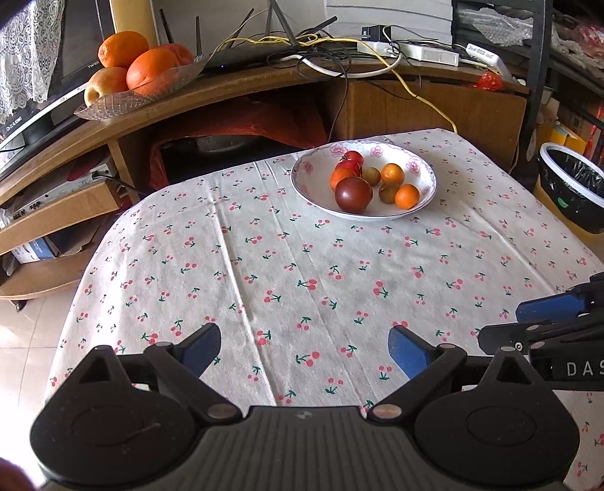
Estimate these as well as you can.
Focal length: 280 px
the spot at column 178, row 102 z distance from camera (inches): 13
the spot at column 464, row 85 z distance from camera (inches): 16
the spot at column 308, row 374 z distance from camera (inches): 8
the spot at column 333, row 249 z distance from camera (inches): 12
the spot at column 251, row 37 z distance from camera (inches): 21
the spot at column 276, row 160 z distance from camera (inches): 16
